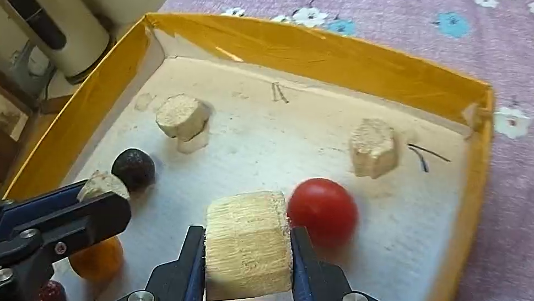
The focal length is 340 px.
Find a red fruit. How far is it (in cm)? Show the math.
Pixel: (322, 211)
Endpoints: (296, 187), (352, 238)
Size in pixels = √((352 - 296)² + (238 - 187)²) = 76 px
True size ≈ 3.3 cm
Depth = focal length · true size / size in pixels = 340 · 3.3 / 76 = 14.8 cm
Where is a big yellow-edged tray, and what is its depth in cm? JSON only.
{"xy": [475, 134], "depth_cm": 13.3}
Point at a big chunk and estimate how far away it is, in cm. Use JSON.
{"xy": [248, 244], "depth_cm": 9.8}
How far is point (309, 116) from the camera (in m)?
0.189
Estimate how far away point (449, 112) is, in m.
0.149
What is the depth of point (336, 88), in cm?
18.8
